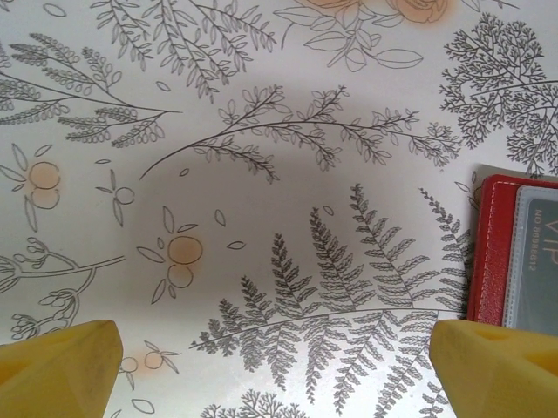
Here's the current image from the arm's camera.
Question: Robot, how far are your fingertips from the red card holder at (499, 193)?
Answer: About 0.105 meters

